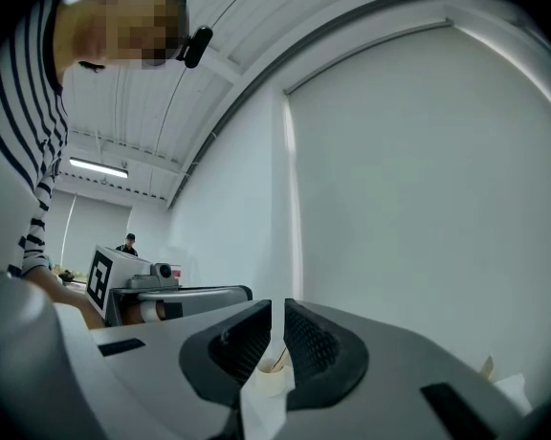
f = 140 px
* **the surface at x=254, y=213 z-depth:** 627 mm.
* **the surface at x=247, y=294 z-depth:** 128 mm.
* **the surface at x=372, y=256 z-depth:** 410 mm.
* **the surface at x=270, y=278 z-depth:** 476 mm.
* **the surface at x=239, y=202 z-depth:** 753 mm.
* **the surface at x=325, y=169 z-depth:** 621 mm.
* **sensor-to-surface at x=187, y=266 distance:** 1085 mm.
* **3D distance between the surface at x=270, y=278 and the surface at x=187, y=266:** 976 mm.
